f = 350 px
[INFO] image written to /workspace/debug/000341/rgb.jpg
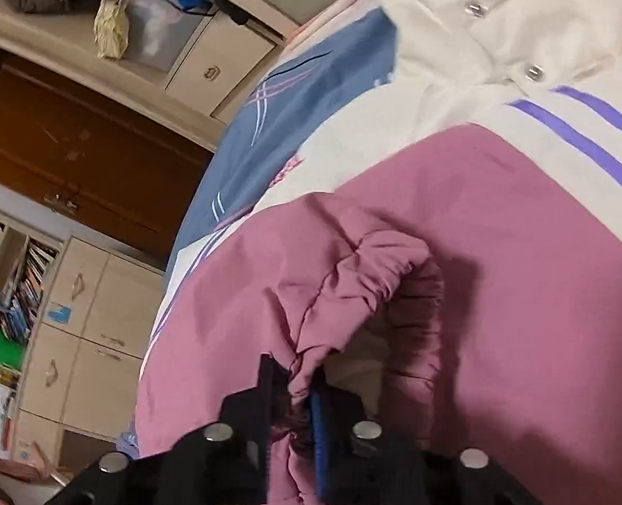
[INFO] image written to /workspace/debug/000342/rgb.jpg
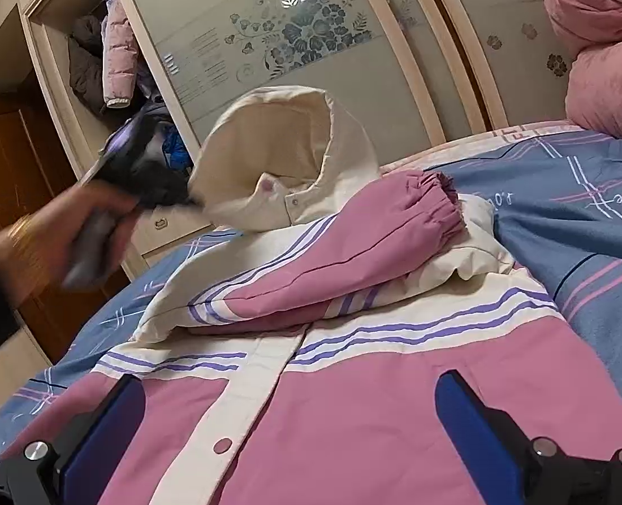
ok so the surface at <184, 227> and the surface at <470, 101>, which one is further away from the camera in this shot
The surface at <184, 227>.
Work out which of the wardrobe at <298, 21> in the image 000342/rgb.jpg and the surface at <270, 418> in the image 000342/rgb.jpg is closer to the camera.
The surface at <270, 418> in the image 000342/rgb.jpg.
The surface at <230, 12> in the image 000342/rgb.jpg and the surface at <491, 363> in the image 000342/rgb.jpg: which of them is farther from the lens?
The surface at <230, 12> in the image 000342/rgb.jpg.
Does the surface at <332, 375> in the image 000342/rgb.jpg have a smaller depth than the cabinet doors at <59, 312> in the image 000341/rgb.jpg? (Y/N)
Y.
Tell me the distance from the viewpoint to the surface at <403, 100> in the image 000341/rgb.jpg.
21cm.
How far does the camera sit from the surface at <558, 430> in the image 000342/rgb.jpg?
12cm.
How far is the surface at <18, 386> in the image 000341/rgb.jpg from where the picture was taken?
108cm.
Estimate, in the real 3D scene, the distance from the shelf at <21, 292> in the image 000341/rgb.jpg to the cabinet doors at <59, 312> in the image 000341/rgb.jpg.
50cm.
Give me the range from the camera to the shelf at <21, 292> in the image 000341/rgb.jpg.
146cm.
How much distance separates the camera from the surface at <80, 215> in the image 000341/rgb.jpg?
153cm.
